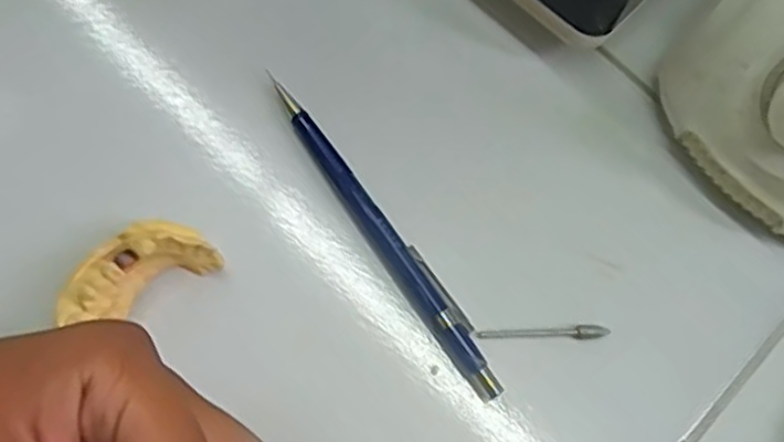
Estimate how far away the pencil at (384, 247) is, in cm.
27.1
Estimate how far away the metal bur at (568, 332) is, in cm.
26.6
